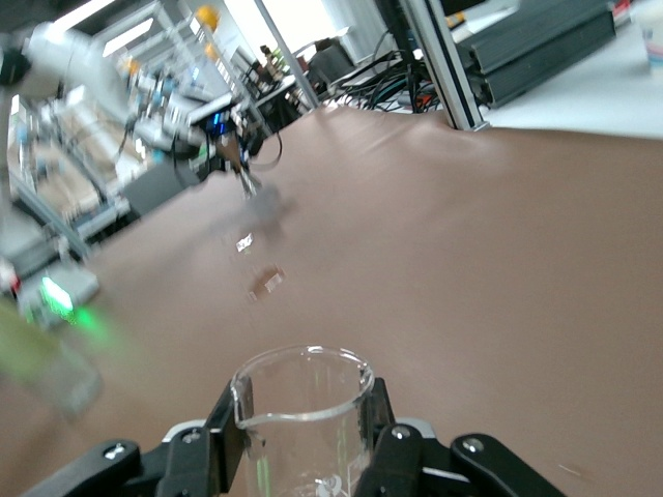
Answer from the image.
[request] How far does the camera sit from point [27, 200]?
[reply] about 1526 mm
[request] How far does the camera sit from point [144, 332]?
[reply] about 699 mm
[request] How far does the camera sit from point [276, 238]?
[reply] about 744 mm
